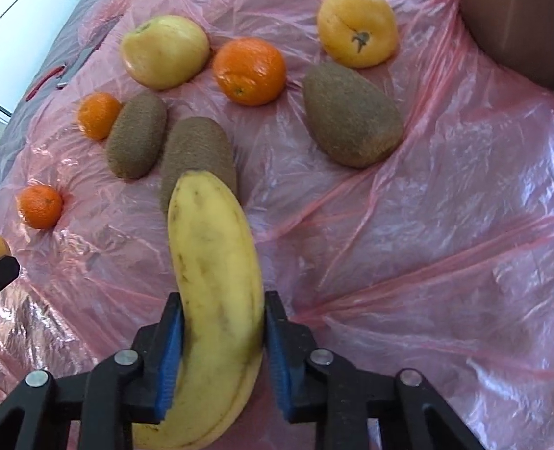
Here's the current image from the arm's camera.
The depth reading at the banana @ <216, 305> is 10 centimeters.
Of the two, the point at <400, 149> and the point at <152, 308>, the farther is the point at <152, 308>.
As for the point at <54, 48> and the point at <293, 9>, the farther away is the point at <54, 48>.
